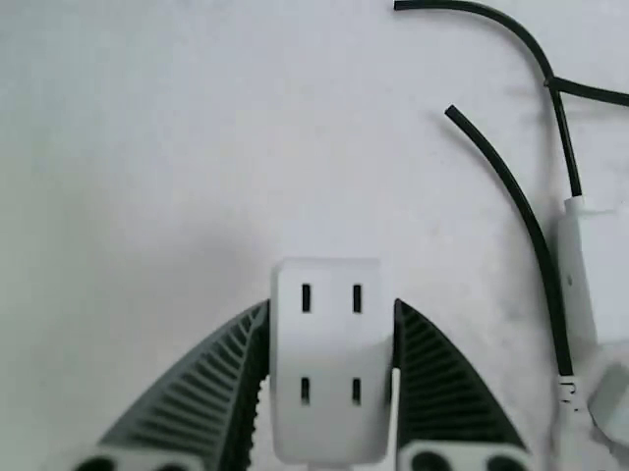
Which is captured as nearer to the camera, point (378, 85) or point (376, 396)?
point (376, 396)

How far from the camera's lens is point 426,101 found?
16.1 cm

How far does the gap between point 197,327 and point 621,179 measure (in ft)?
0.565

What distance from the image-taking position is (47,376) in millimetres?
211

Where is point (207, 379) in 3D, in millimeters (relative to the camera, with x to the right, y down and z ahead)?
(-20, 31, 92)

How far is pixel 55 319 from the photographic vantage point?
20.4cm

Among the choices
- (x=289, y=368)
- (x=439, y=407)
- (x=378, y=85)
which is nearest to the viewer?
(x=439, y=407)

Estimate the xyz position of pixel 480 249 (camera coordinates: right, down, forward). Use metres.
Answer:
(0.067, 0.008, 0.171)

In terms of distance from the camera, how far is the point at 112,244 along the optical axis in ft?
0.630

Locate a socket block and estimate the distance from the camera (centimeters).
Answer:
[329, 362], 10.4 centimeters

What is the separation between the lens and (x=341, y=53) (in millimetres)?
162

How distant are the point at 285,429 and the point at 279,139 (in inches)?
4.09

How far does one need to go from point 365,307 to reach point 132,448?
0.056 metres

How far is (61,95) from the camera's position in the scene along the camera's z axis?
0.587ft

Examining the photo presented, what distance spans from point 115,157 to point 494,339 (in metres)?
0.168

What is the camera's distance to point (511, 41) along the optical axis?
15.4cm

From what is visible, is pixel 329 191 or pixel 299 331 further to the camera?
pixel 329 191

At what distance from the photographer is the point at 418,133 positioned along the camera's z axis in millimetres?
163
